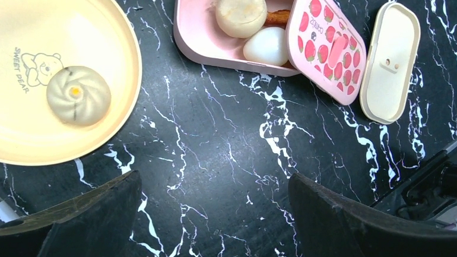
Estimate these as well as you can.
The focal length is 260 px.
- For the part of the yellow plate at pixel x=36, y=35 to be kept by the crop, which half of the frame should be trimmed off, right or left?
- right
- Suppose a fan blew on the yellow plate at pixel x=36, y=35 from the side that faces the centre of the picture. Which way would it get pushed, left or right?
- left
